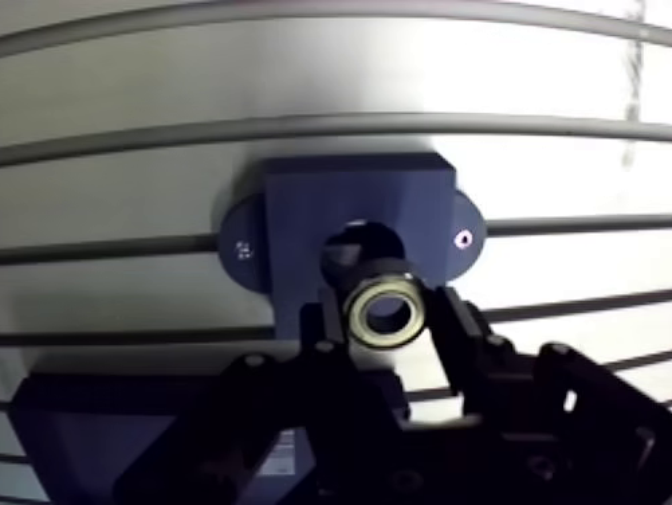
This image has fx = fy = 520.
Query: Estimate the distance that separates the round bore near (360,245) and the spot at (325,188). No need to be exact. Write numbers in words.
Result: three centimetres
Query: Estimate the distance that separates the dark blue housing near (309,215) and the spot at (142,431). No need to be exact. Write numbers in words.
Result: sixteen centimetres
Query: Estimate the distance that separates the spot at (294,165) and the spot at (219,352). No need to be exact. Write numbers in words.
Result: eleven centimetres
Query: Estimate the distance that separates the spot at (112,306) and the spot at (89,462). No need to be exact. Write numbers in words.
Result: twelve centimetres
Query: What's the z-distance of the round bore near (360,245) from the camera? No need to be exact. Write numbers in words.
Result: twenty centimetres
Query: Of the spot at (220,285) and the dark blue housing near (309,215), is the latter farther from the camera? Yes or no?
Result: no
